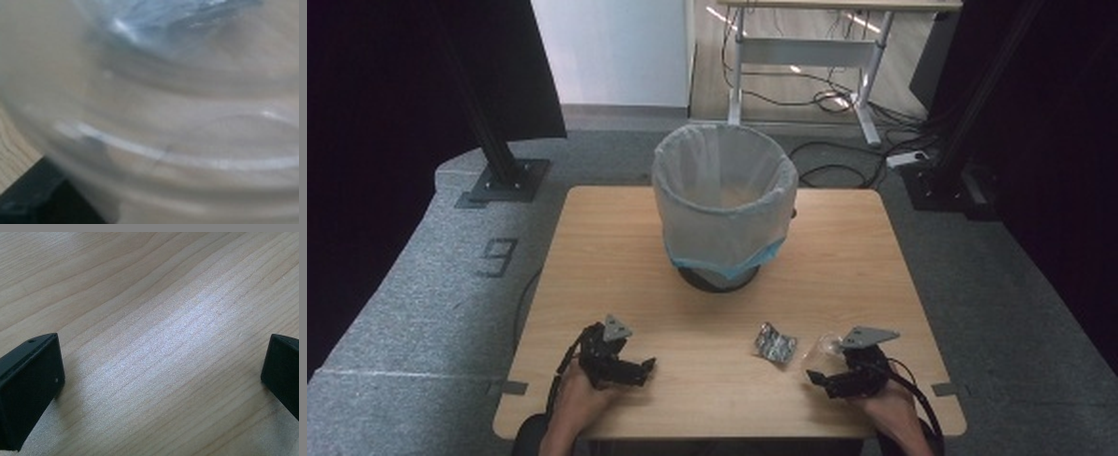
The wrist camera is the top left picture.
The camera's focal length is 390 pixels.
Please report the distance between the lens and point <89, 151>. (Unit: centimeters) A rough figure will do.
11 cm
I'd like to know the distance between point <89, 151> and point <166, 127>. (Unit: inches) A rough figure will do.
1 in
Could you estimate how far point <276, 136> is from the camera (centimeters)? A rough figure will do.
10 cm
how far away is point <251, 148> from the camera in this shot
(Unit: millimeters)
101 mm
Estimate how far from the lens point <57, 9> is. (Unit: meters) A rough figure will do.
0.16 m
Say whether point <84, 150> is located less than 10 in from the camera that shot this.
Yes
